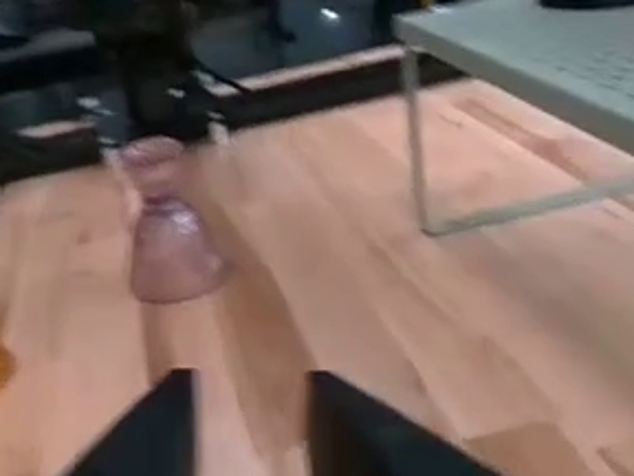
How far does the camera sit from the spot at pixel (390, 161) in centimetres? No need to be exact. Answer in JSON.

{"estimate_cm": 62}

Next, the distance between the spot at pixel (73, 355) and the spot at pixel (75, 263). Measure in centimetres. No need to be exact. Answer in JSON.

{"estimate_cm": 13}

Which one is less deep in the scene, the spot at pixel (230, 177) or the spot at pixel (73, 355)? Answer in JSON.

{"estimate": "spot at pixel (73, 355)"}

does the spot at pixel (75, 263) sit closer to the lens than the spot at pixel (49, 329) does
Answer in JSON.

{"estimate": false}

